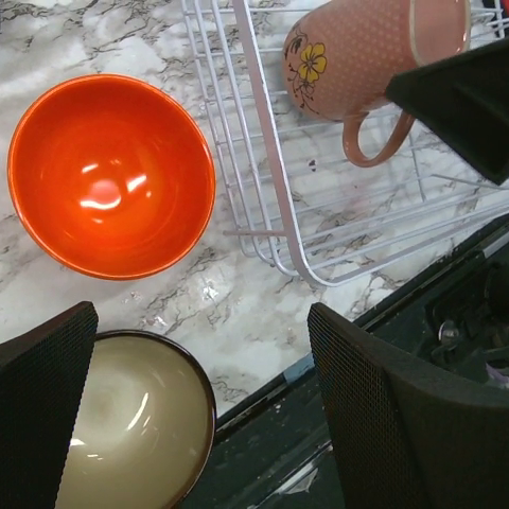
Operator: How far back from the lens is the orange bowl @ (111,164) in mm? Answer in JSON.
Robot: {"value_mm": 252}
Operator: How far forward of the tool tip is the pinkish-tan mug, along the tool axis in mm? Answer in JSON.
Robot: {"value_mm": 190}
Operator: Is the pinkish-tan mug left or right of the gripper, and by how much in mm? Answer in JSON. Use signs: + is right.
Robot: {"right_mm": 87}
Operator: After a 400 millimetres push forward along its pointing axis, is the end effector still shy of the rack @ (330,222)? Answer in JSON.
Robot: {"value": false}
Operator: The gripper must shift which way to line up with the rack, left or right? Answer in JSON.
Robot: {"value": "right"}
